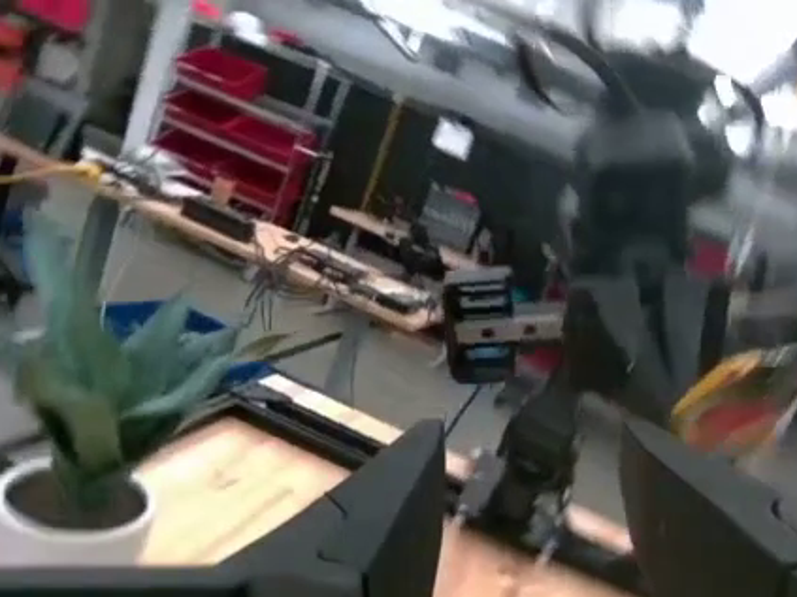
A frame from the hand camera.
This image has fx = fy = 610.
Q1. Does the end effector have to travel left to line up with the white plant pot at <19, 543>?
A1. yep

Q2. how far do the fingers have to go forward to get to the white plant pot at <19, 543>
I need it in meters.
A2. 0.197m

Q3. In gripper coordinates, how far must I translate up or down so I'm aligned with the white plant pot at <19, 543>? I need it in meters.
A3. down by 0.177m

